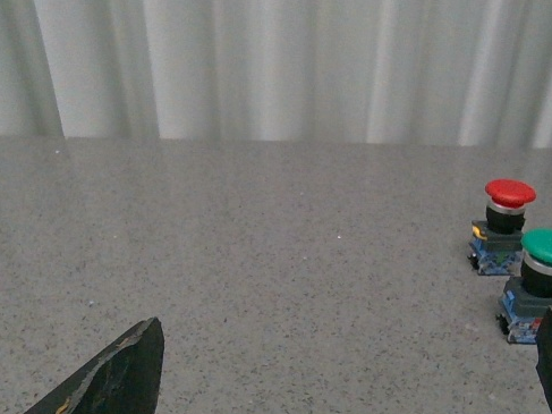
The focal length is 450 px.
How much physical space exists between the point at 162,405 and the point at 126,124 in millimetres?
561

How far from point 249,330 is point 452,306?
0.155 meters

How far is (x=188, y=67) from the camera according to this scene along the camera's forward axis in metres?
0.670

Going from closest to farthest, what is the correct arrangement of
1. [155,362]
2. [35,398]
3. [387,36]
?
[155,362] → [35,398] → [387,36]

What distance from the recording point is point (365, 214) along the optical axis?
47.7 centimetres

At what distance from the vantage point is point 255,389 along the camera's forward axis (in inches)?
10.60

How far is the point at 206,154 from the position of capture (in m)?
0.654

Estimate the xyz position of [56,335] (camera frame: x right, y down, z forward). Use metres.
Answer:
(-0.153, 0.089, 0.317)

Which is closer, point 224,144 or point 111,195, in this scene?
point 111,195

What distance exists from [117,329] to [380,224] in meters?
0.267

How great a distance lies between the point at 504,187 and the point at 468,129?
1.143 feet

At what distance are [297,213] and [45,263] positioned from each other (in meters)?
0.241

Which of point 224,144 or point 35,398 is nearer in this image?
point 35,398

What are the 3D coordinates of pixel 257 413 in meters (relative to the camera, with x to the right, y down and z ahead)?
(-0.010, 0.119, 0.254)

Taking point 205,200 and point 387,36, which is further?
point 387,36

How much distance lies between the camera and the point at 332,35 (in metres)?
0.636

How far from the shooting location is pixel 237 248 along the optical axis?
0.419 metres

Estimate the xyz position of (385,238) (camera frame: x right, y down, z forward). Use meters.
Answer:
(0.106, 0.031, 0.432)

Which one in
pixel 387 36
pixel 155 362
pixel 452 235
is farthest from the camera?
pixel 387 36

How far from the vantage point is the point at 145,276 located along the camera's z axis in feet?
1.251

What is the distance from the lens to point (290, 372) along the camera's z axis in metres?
0.281

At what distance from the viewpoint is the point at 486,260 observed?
1.204 ft

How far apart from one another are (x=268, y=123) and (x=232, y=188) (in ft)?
0.599
